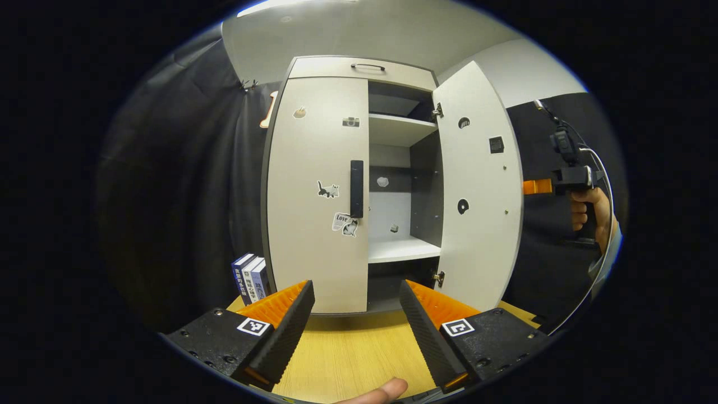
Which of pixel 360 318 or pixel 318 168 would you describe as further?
pixel 360 318

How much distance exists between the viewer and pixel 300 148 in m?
0.400

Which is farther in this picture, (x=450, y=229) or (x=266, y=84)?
(x=266, y=84)

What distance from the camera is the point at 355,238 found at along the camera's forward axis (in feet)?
1.415

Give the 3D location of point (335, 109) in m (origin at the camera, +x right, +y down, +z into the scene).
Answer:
(-0.060, -0.285, 0.411)

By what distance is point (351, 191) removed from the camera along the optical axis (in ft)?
1.295

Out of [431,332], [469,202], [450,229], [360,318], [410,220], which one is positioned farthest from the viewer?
[410,220]

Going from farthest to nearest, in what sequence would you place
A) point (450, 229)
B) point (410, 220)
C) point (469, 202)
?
point (410, 220) → point (450, 229) → point (469, 202)

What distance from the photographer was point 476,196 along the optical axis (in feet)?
1.124

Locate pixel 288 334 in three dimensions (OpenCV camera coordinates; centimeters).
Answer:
(-4.0, 8.4, 7.1)

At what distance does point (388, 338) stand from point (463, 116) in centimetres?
79.3

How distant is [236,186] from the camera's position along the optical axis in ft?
2.514

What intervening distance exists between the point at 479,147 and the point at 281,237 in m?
0.519

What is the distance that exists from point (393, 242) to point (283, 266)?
0.416m

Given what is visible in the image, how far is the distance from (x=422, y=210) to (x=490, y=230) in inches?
14.67

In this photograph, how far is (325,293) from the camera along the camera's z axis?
0.428 meters

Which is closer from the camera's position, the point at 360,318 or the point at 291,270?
the point at 291,270

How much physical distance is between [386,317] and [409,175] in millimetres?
687

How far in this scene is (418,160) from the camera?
2.200 feet

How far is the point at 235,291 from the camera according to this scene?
668mm

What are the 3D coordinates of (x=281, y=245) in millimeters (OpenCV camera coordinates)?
(-188, 114, 402)

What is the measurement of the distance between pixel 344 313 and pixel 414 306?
1.518 ft

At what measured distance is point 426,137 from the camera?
584mm
